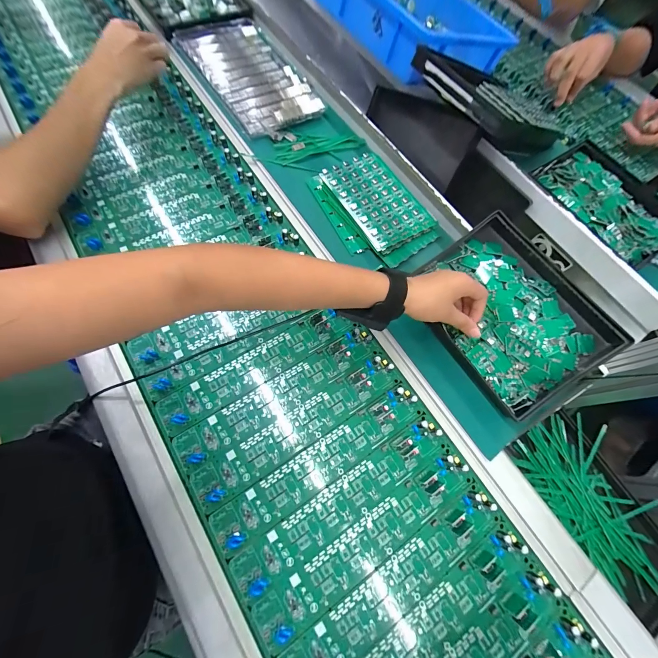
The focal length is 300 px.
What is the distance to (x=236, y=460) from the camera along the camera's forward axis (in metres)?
0.351

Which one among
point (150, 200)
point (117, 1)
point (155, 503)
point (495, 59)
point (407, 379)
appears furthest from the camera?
point (117, 1)

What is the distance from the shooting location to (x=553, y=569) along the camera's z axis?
1.116 feet

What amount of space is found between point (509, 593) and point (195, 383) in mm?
427

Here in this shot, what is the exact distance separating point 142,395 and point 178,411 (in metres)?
0.047

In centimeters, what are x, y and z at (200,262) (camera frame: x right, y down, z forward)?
(-10.8, -5.5, 25.0)

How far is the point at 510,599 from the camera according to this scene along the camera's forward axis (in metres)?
0.329

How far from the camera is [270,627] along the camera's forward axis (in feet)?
0.988

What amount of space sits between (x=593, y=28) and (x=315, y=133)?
2.024ft

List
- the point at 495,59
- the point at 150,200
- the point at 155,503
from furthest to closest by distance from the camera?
the point at 495,59, the point at 150,200, the point at 155,503

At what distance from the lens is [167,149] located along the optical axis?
51.5 centimetres

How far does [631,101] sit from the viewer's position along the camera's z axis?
696 millimetres

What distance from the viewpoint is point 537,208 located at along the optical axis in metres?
0.499

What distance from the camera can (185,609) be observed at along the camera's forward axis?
0.949ft

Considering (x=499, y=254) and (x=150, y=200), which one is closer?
(x=499, y=254)

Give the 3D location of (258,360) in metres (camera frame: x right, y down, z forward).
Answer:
(-0.094, 0.041, 0.395)

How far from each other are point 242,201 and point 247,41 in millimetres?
417

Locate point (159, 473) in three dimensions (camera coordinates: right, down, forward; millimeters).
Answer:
(-192, 163, 338)

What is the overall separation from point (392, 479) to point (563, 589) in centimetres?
21.3

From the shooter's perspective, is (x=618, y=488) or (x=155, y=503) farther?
(x=618, y=488)

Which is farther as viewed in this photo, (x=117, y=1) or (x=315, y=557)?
(x=117, y=1)

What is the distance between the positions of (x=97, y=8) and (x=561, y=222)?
101.7cm

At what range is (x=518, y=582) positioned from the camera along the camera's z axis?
0.335 m
